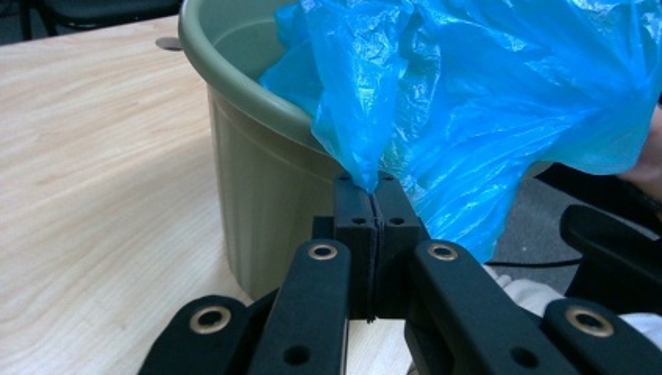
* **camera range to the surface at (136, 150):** 0.355 m
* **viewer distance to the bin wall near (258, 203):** 0.180 m
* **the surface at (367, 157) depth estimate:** 0.099 m
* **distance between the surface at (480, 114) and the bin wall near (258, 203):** 0.114 m
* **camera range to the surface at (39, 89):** 0.386 m
